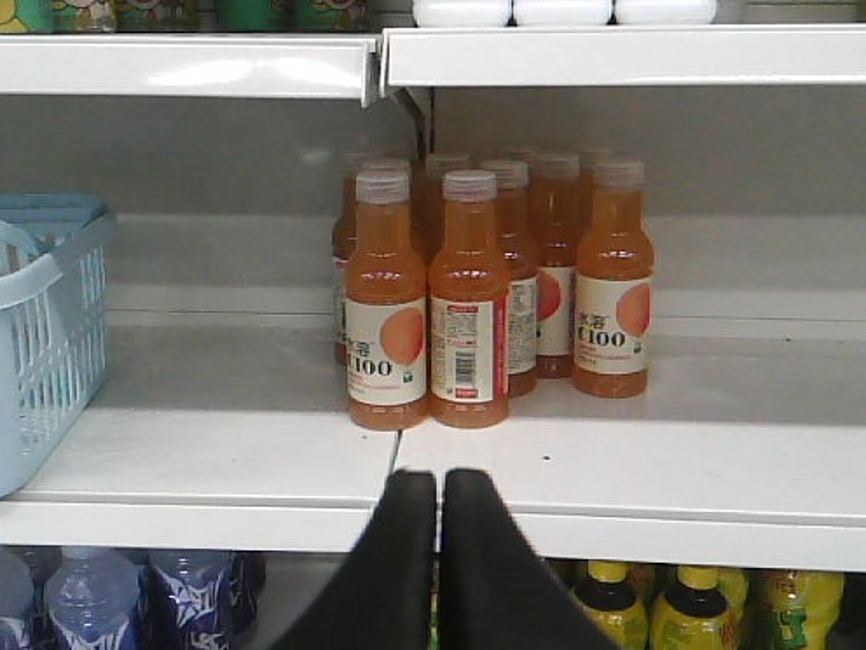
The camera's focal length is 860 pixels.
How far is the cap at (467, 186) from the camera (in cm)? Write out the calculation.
Real span ≈ 3.8 cm
Edge pixels: (444, 186), (496, 186)
Apparent span = 496 - 444 = 52 px
Depth = focal length × real span / apparent span = 860 × 3.8 / 52 = 62.8 cm
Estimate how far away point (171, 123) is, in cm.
84.7
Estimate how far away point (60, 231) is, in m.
0.742
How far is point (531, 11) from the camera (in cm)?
54.7
